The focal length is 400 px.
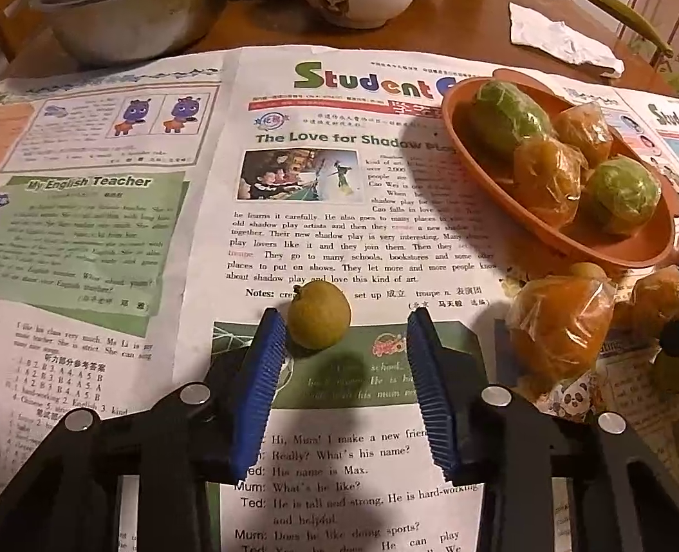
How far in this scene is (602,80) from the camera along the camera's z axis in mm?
317

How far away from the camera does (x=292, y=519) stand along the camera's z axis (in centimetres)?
11.0

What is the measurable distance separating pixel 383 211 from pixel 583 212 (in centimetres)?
11.7

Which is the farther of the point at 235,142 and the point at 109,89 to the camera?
the point at 109,89

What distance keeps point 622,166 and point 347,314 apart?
0.16m

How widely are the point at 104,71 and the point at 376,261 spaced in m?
0.25

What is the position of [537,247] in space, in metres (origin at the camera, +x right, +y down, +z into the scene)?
(0.098, -0.012, 0.179)

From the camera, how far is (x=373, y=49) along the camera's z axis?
0.914 feet

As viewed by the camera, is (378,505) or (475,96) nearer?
(378,505)

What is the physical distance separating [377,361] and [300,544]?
0.07m

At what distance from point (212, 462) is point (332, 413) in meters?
0.07

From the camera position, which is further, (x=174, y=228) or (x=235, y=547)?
(x=174, y=228)

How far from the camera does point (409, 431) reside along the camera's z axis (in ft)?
0.43

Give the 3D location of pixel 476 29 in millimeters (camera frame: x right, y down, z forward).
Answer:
(144, -252, 336)

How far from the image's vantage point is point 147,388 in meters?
0.13

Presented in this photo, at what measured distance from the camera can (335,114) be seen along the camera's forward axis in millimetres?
213

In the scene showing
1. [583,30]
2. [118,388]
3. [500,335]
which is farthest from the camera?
[583,30]

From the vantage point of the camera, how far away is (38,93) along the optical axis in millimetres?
216

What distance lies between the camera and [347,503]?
0.376 feet

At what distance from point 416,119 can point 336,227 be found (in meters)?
0.10

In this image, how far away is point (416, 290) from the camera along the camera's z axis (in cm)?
16.1

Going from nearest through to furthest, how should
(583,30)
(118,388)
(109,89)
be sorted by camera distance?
(118,388)
(109,89)
(583,30)

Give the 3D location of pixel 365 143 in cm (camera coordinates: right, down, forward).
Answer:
(1.4, -7.0, 20.4)
